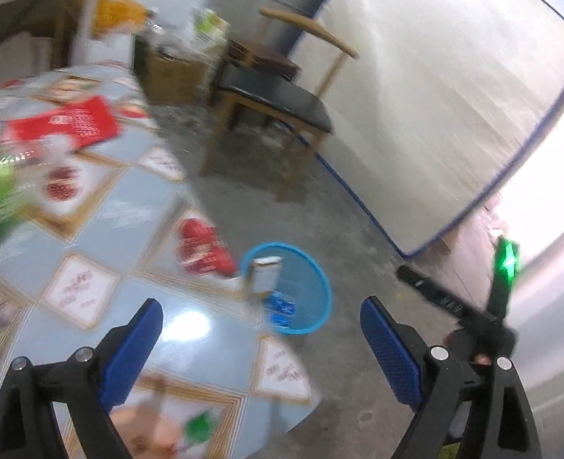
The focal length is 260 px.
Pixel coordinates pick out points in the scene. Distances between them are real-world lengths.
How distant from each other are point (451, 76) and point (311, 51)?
0.89 metres

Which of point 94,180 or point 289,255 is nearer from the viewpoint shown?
point 94,180

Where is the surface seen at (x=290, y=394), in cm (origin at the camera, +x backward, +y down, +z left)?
(-20.8, 15.3, -1.1)

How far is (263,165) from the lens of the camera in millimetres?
1257

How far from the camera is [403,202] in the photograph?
4.203ft

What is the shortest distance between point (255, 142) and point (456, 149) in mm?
1053

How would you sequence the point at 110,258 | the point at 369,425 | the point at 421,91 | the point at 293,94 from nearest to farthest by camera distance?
the point at 110,258 → the point at 369,425 → the point at 293,94 → the point at 421,91

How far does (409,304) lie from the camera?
1139mm

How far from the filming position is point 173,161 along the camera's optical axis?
1.122ft

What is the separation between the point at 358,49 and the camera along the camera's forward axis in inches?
47.27

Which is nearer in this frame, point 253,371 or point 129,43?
point 253,371

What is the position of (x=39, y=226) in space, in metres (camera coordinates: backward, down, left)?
(-0.186, -0.003, 0.253)

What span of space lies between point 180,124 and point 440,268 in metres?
1.81

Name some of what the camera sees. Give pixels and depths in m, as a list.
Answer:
- table [99, 223]: 0.228 m
- red packet [65, 125]: 0.275 m
- white box [265, 277]: 0.635 m

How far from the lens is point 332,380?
0.73 m

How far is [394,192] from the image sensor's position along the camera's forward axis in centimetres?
130.4

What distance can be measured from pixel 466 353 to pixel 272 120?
1595mm

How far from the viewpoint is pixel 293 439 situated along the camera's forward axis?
0.56m
